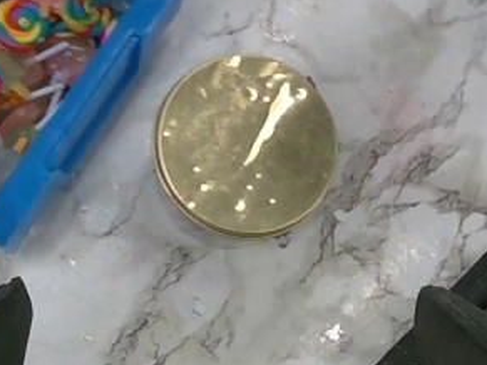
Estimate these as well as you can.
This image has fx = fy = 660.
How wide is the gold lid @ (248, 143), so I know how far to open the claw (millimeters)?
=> Approximately 82 mm.
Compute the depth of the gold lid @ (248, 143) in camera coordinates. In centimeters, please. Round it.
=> Approximately 29 cm.
